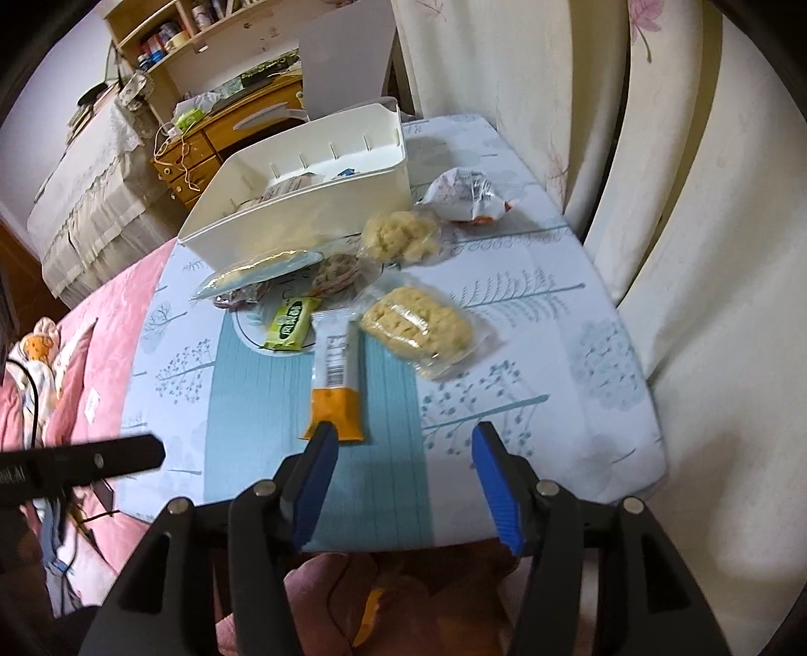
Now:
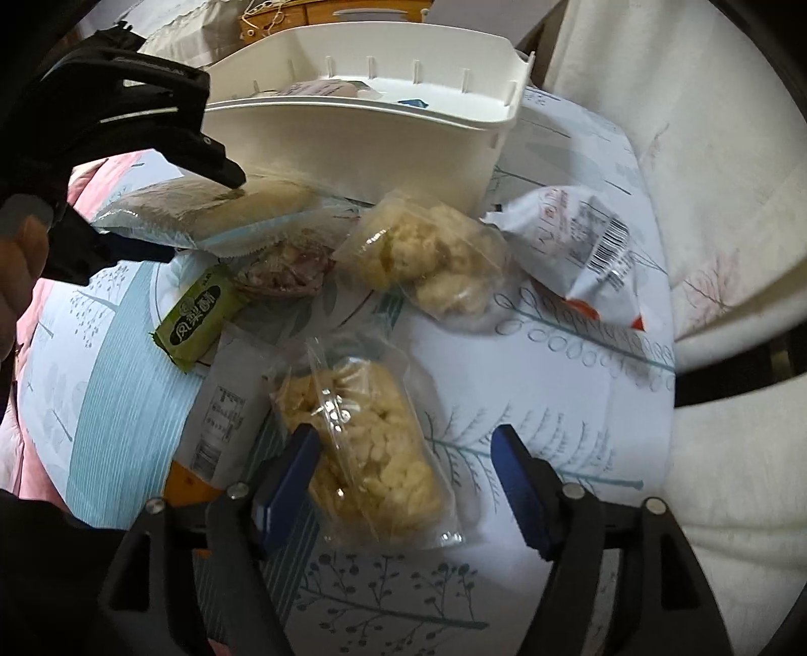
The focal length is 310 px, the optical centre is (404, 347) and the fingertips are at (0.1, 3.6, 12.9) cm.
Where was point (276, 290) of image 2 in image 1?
[338, 279]
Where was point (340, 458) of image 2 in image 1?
[409, 322]
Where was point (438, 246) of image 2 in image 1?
[402, 229]
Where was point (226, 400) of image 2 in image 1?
[334, 340]
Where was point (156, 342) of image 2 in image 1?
[268, 348]
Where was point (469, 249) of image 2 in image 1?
[418, 222]
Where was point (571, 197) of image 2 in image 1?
[448, 175]
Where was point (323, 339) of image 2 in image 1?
[372, 290]
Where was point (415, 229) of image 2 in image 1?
[389, 226]
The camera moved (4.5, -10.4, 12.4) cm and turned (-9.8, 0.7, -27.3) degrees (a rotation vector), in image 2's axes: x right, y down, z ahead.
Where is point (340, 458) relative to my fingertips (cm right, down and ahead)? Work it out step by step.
In image 1: (409, 322)
Lens distortion: small
Corrected for the turn = (409, 322) rotated by (9.8, -0.7, 27.3) degrees = (429, 274)
Shift in y = 274 - 458 = -184 px
Pixels from centre = 274 - 347 = -73 px
Depth = (focal length * move down - pixels from centre * move ahead) / shift = (310 * (-10.4) - (-73) * 12.4) / (-184) = (-3224 - (-905.2)) / (-184) = -2318.8 / (-184) = 12.6 cm
Right of the camera ~ -2.8 cm
Down from the camera ~ 4.8 cm
Offset = (right, down, depth) - fingertips = (-2.8, 4.8, 12.6) - (0.1, 3.6, 12.9) = (-2.9, 1.2, -0.3) cm
Between the fingers? maybe
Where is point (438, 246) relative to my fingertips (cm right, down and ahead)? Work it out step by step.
In image 1: (402, 229)
Lens distortion: too large to triangulate
Depth ~ 14.8 cm
Right of the camera ~ 1.6 cm
Down from the camera ~ -5.1 cm
Offset = (right, down, depth) - fingertips = (1.6, -5.1, 14.8) - (0.1, 3.6, 12.9) = (1.5, -8.7, 1.9) cm
Between the fingers? no
